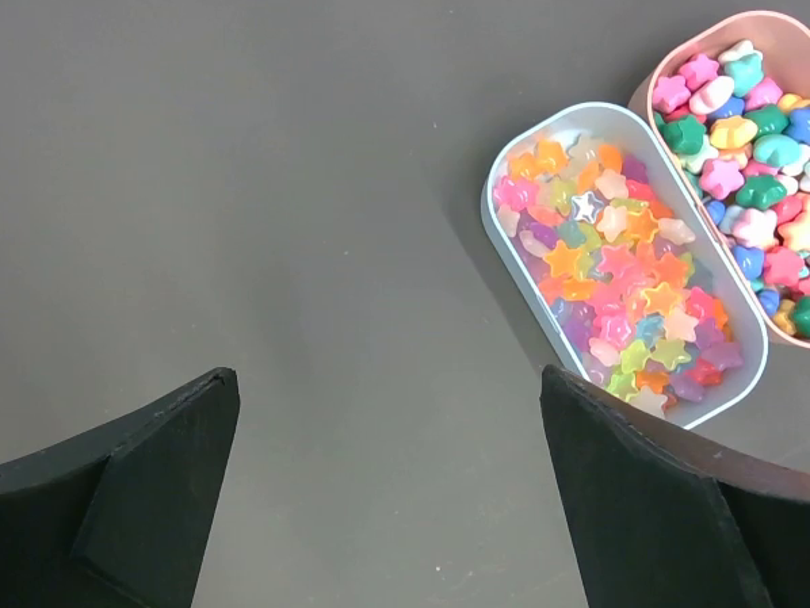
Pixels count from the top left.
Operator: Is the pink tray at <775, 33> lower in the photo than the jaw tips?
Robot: No.
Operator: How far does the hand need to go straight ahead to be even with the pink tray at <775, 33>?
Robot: ~23.3 centimetres.
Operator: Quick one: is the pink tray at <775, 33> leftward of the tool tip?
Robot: No.
